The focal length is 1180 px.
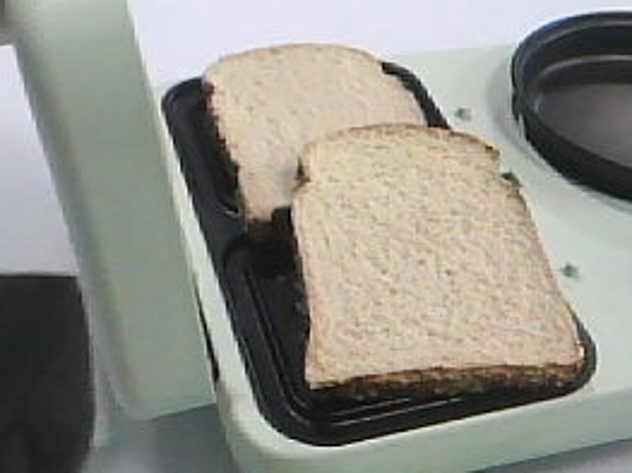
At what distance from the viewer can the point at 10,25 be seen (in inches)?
12.68

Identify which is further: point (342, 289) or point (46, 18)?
point (342, 289)

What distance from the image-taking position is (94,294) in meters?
0.360

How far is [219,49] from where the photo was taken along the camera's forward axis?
2.449ft

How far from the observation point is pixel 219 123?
0.555 m

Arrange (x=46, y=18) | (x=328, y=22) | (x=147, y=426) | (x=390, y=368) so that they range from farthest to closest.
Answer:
(x=328, y=22) > (x=147, y=426) > (x=390, y=368) > (x=46, y=18)

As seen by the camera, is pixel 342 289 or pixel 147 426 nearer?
pixel 342 289

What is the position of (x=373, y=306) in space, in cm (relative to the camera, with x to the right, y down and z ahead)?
(2.2, 2.7, 46.2)

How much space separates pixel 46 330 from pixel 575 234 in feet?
1.475

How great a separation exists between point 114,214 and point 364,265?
15.9 cm

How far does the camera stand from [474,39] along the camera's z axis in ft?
2.538

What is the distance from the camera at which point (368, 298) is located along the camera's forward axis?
464 millimetres

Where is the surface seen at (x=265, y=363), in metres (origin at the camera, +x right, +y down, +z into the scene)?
(-0.019, 0.048, 0.464)

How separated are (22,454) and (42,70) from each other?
231 millimetres

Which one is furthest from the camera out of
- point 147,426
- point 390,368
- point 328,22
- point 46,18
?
point 328,22

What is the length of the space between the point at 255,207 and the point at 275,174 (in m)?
0.025

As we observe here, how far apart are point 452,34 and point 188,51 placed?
0.177 m

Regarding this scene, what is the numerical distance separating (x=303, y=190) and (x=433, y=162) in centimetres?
6.2

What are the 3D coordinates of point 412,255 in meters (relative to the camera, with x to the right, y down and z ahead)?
(0.039, 0.008, 0.481)

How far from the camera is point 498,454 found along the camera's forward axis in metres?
0.465

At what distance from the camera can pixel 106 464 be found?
49.5 cm

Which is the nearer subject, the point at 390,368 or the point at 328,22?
the point at 390,368

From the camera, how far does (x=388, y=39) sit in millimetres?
767
